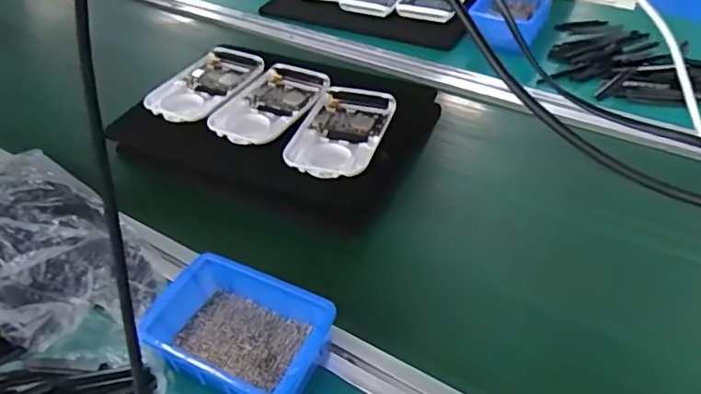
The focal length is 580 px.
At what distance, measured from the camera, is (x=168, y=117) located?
0.701 m

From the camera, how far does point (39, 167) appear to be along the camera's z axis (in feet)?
2.221

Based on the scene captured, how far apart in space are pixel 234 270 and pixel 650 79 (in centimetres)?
58.3

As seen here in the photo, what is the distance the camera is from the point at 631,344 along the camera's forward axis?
2.125ft

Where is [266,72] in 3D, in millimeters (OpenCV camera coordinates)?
(-112, -166, 766)

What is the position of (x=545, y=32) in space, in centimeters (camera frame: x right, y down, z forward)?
(29.7, -25.0, 87.5)

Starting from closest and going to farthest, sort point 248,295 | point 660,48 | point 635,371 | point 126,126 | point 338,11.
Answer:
point 248,295 → point 635,371 → point 126,126 → point 660,48 → point 338,11

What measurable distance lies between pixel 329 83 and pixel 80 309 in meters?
0.392

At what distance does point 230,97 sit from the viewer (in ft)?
2.406

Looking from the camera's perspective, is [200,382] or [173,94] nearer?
[200,382]

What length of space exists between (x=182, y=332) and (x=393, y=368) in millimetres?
222

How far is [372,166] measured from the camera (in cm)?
63.1

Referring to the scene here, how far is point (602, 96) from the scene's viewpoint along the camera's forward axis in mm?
751

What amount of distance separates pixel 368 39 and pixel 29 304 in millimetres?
606

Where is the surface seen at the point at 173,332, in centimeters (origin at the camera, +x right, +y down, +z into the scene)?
(-15.5, 11.9, 50.4)

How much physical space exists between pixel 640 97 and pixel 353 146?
39.1 centimetres

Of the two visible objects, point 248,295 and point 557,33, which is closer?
point 248,295

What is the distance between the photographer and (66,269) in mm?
514

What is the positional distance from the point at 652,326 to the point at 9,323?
0.643 m

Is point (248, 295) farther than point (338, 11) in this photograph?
No

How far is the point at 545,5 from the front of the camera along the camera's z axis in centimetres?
87.7

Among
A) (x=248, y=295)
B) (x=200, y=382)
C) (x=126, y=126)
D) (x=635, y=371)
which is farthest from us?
(x=126, y=126)

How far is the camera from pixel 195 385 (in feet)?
1.570
